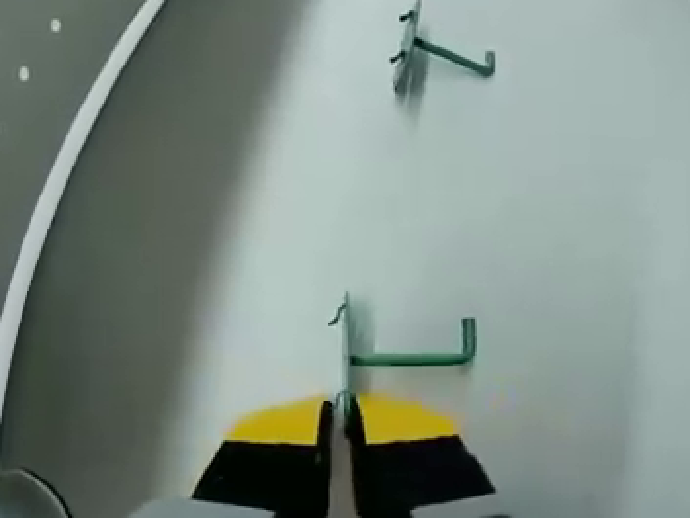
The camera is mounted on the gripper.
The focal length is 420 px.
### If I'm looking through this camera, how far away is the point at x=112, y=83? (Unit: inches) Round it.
7 in

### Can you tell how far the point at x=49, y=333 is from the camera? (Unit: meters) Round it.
0.14 m

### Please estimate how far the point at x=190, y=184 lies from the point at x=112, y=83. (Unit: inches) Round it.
3 in

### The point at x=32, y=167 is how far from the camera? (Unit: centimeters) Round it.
13 cm

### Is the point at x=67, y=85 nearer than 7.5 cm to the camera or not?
no

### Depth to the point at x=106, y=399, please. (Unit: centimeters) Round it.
13 cm

